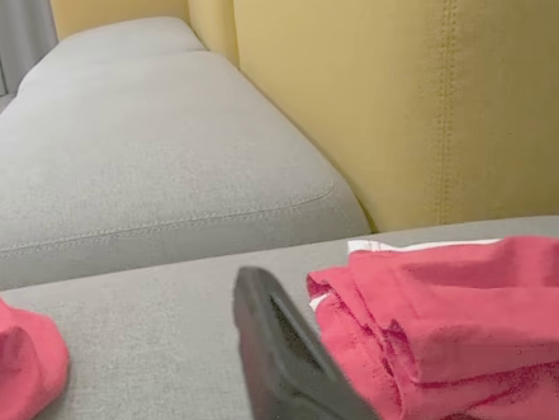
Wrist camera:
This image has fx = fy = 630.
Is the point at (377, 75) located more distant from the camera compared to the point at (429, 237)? Yes.
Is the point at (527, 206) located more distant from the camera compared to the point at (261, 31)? No.
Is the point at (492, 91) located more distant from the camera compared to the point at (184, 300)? Yes.
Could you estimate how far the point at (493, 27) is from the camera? 58.1 centimetres.
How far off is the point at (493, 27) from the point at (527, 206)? 16.3 centimetres.
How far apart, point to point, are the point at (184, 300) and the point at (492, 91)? 33.9 centimetres.
